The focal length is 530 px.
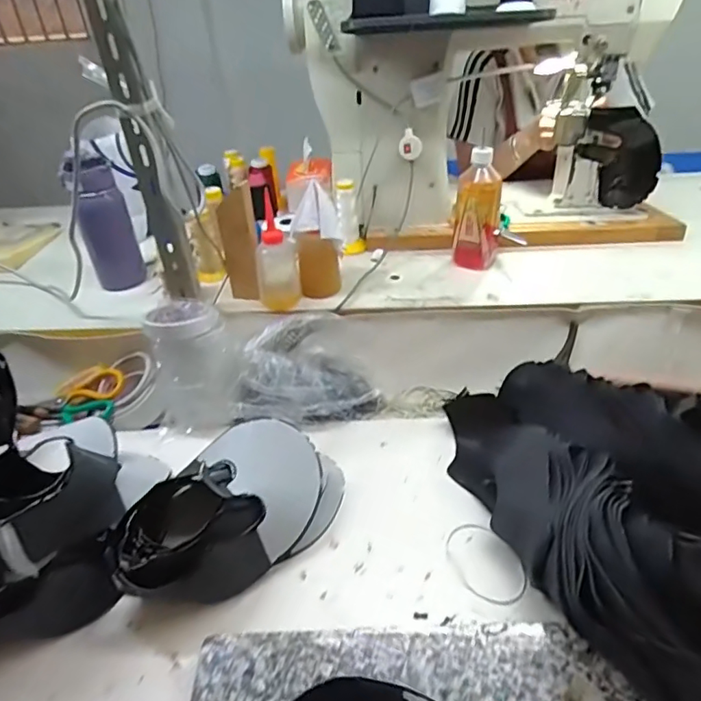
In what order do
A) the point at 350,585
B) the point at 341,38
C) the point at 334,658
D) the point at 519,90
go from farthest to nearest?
the point at 519,90, the point at 341,38, the point at 350,585, the point at 334,658

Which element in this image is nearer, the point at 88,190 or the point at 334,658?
the point at 334,658

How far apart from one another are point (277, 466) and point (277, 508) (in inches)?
1.72

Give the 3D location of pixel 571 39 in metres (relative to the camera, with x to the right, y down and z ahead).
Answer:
(0.346, -0.486, 0.817)

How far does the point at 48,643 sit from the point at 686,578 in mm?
558

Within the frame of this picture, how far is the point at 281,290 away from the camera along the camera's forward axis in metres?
0.773

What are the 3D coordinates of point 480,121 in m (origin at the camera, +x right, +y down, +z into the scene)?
(0.298, -0.528, 1.210)

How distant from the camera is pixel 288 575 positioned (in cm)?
54.7

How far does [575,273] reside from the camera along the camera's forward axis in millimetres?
828

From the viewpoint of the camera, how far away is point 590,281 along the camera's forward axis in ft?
2.666

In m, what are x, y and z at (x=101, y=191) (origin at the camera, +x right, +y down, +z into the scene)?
(-0.392, -0.250, 0.828)

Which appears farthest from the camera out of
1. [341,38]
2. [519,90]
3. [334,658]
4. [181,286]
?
[519,90]

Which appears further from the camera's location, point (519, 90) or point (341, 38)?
point (519, 90)

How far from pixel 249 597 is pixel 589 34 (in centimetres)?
92.0

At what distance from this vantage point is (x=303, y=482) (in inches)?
23.02

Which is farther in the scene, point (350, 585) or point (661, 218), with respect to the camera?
point (661, 218)

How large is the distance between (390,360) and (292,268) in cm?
20.3

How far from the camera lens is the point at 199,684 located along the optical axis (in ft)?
1.474

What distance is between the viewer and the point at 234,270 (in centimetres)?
79.6

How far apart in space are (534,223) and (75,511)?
2.750 feet

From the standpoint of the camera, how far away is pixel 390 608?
518mm

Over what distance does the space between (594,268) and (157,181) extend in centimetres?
65.2

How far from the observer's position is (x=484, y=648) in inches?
18.18
